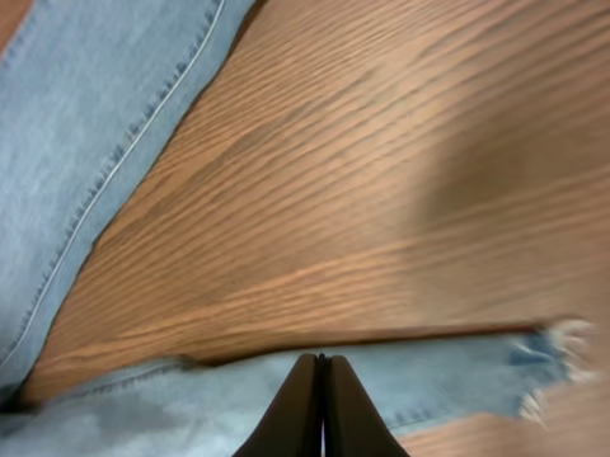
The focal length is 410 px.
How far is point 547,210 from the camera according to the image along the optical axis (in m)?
0.278

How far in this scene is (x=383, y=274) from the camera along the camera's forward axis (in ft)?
1.073

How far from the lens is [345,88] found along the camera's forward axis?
29.8cm

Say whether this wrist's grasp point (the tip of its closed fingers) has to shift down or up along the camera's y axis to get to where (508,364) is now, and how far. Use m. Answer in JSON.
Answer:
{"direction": "down", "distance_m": 0.072}

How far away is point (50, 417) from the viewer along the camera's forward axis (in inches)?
18.25

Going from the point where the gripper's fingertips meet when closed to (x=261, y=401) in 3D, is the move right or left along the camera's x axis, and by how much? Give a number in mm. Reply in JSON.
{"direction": "left", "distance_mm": 42}

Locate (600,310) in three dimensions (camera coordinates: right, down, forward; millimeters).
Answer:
(212, 59, 285)

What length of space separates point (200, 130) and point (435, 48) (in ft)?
0.626

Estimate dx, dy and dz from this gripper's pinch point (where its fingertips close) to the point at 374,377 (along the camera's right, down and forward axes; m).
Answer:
(0.055, 0.091, 0.251)

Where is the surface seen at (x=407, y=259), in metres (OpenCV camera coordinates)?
(0.080, 0.024, 0.318)

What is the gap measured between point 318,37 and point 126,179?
0.211 m

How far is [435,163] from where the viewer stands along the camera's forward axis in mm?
293

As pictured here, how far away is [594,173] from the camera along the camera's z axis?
263 millimetres

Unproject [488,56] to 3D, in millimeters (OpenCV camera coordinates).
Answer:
(121, -113, 264)

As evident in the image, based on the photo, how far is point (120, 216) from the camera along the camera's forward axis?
15.36 inches

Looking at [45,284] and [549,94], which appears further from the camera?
[45,284]

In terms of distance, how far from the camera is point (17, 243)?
439 mm

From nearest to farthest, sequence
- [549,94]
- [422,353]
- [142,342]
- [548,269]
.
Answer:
[549,94]
[548,269]
[422,353]
[142,342]

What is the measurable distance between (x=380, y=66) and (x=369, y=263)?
0.148 m

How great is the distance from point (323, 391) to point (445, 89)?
250 millimetres

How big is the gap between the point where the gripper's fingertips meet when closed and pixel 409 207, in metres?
0.230

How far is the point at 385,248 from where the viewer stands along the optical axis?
1.051ft

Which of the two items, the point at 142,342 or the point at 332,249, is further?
the point at 142,342

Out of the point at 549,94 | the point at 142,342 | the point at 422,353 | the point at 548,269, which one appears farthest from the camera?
the point at 142,342

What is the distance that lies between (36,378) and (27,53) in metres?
0.359

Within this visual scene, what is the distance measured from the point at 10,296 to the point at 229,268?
0.277 meters
